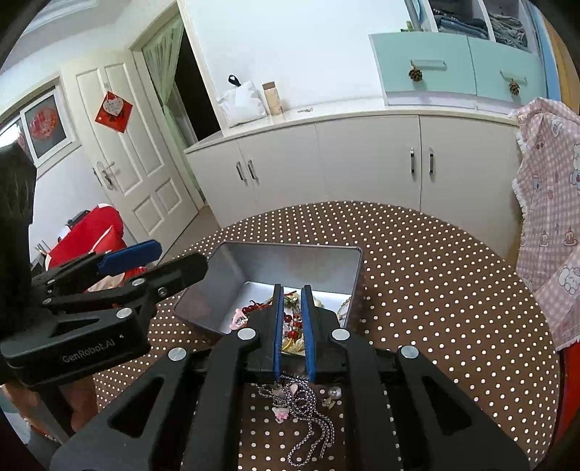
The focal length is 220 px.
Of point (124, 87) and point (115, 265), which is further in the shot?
point (124, 87)

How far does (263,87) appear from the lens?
39.94 inches

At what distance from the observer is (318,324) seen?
87 millimetres

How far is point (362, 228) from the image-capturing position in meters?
0.285

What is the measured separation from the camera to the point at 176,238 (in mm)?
1948

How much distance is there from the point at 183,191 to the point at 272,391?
224.8 centimetres

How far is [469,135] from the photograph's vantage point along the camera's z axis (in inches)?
19.80

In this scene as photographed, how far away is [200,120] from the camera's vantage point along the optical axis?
1915 mm

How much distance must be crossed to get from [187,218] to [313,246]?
2172 millimetres

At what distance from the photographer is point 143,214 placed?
1.596 metres

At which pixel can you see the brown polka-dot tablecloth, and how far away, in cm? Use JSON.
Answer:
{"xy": [435, 290], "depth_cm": 18.2}

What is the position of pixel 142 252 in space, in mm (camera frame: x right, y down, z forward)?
(-121, 13, 158)

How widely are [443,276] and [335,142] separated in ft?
2.247

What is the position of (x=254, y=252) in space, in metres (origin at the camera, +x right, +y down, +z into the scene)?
(-0.033, 0.015, 0.216)

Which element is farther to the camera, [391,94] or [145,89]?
[145,89]

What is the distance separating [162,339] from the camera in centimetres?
22.4

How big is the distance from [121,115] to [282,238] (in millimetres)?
1956

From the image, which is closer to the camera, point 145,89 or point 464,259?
point 464,259
